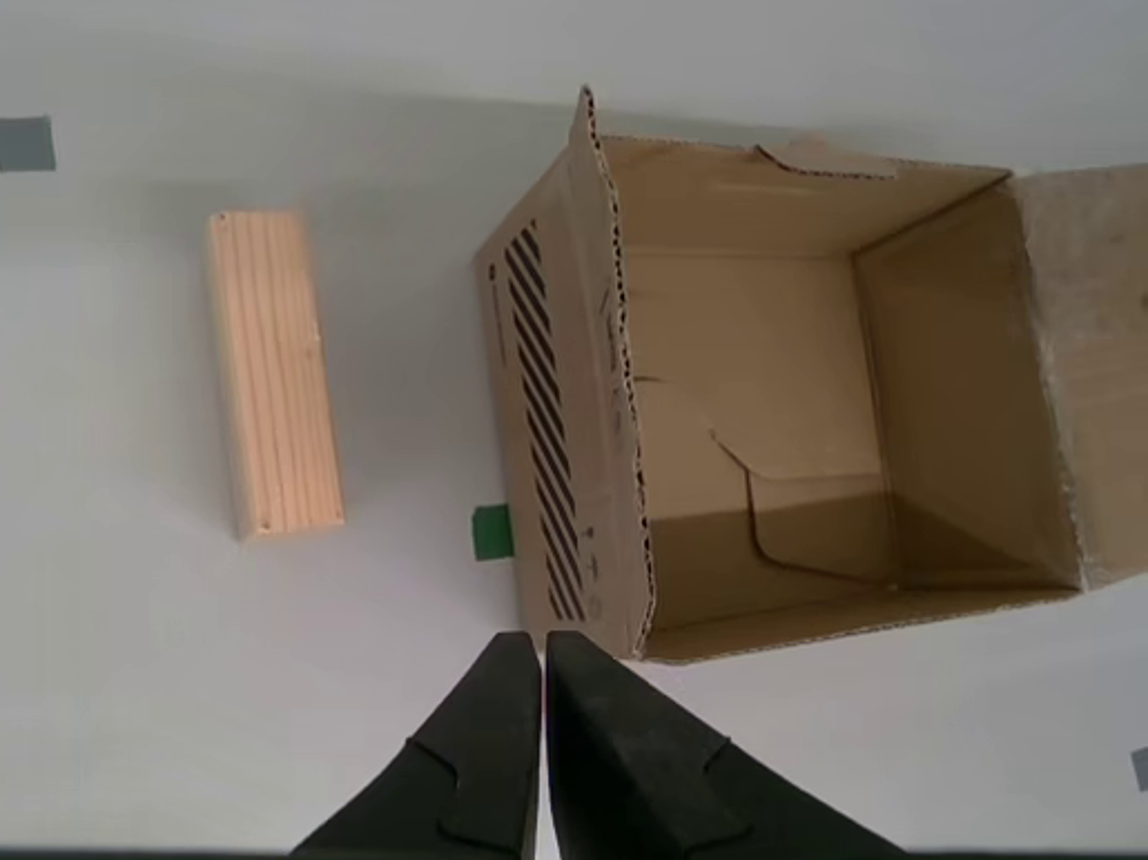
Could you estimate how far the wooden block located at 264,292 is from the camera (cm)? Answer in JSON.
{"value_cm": 33.6}
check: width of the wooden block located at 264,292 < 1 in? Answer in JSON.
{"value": false}
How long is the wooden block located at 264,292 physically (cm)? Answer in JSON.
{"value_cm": 12.5}
